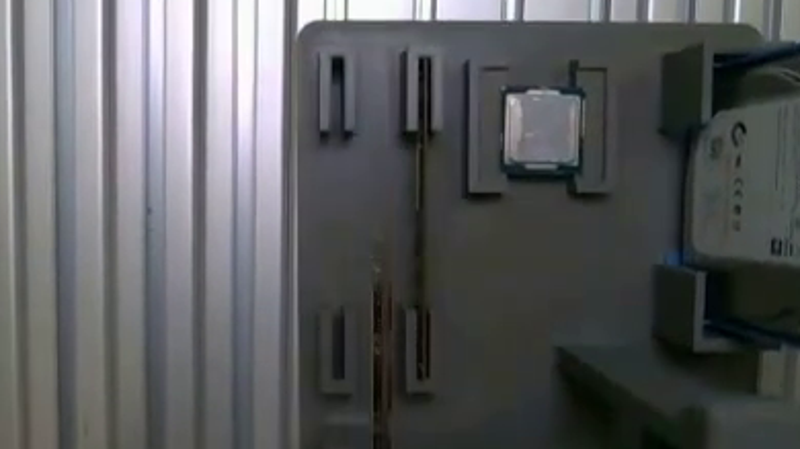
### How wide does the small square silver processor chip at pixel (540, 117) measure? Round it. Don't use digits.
Three centimetres.

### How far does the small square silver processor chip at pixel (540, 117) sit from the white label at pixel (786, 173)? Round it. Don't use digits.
Ten centimetres.

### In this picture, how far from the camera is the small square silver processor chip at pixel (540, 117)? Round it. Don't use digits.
Thirty-four centimetres.

